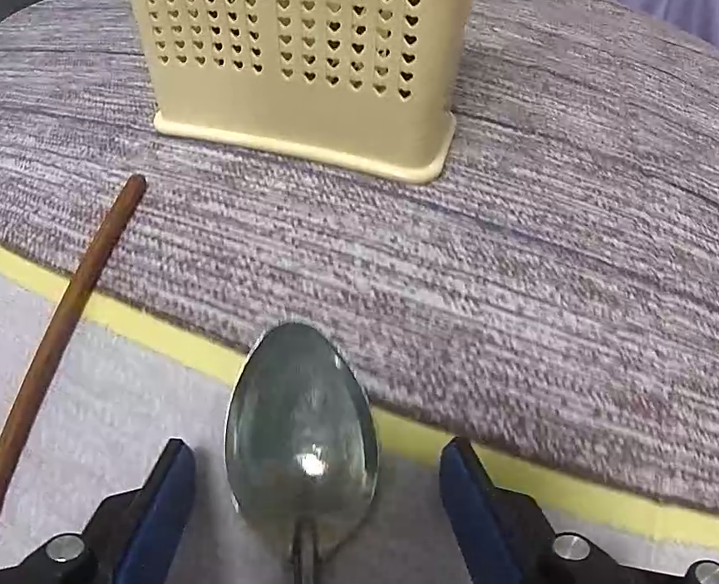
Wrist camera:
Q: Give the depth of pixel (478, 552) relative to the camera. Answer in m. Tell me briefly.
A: Measured from the camera, pixel (478, 552) is 0.087 m away.
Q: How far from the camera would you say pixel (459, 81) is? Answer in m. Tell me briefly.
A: Measured from the camera, pixel (459, 81) is 0.259 m away.
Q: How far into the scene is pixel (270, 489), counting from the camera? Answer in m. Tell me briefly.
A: The estimated depth of pixel (270, 489) from the camera is 0.105 m.
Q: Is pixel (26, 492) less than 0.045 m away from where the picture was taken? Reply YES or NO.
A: NO.
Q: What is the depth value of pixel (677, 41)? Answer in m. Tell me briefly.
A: Pixel (677, 41) is at a depth of 0.364 m.
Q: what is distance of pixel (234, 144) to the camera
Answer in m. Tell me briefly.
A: From where the picture was taken, pixel (234, 144) is about 0.207 m away.
